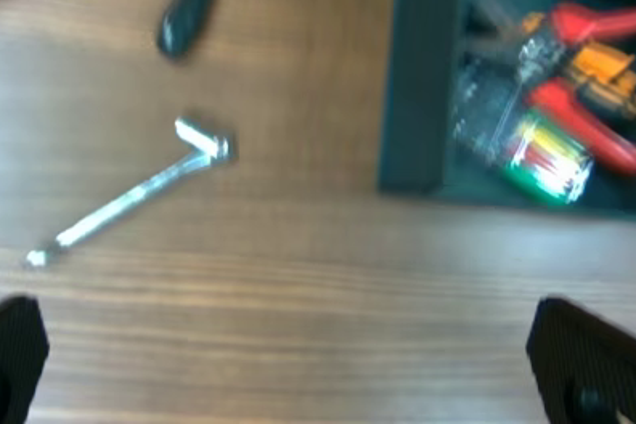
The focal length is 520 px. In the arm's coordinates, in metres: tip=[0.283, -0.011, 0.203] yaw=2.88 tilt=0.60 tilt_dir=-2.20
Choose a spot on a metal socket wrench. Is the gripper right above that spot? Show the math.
Metal socket wrench: pixel (214, 145)
Going straight down, the gripper lands at: (201, 229)
Offset right in the image ≈ 0.005 m
Offset up in the image ≈ 0.049 m
Image right, in the arm's axes = (cos(yaw), sin(yaw)) = (cos(2.88), sin(2.88)) = (-0.966, 0.259)
Image up, in the arm's axes = (-sin(yaw), cos(yaw)) = (-0.259, -0.966)
Move = offset right × image right + offset up × image up = 0.005 × (-0.966, 0.259) + 0.049 × (-0.259, -0.966) = (-0.018, -0.046) m
Target = tip + move = (0.283, -0.011) + (-0.018, -0.046) = (0.265, -0.057) m
Length of the move = √((-0.018)² + (-0.046)²) = 0.049 m
Lined up (within 0.02 m)? 0.049 ≥ 0.02, so no
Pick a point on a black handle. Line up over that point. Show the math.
Black handle: pixel (185, 15)
Going straight down, the gripper lands at: (201, 229)
Offset right in the image ≈ -0.013 m
Offset up in the image ≈ 0.123 m
Image right, in the arm's axes = (cos(yaw), sin(yaw)) = (cos(2.88), sin(2.88)) = (-0.966, 0.259)
Image up, in the arm's axes = (-sin(yaw), cos(yaw)) = (-0.259, -0.966)
Move = offset right × image right + offset up × image up = -0.013 × (-0.966, 0.259) + 0.123 × (-0.259, -0.966) = (-0.019, -0.122) m
Target = tip + move = (0.283, -0.011) + (-0.019, -0.122) = (0.264, -0.133) m
Length of the move = √((-0.019)² + (-0.122)²) = 0.123 m
Lined up before moving (within 0.02 m)? 0.123 ≥ 0.02, so no
